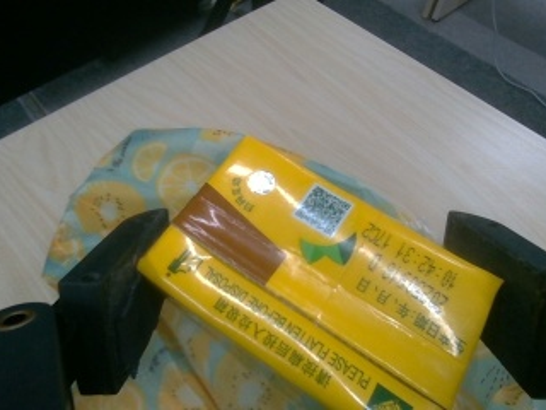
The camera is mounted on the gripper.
Point (507, 69) is more remote from the camera than point (350, 154) by 114 cm.
As the crow flies, point (350, 154) to point (511, 161) is 14 cm.
Looking through the camera, point (193, 159) is about 27 cm away.
Between point (219, 36) and point (470, 24), the nearer to the camera turns out to be point (219, 36).
The additional distance from the camera to point (511, 161), beyond point (104, 216), is 9 cm.
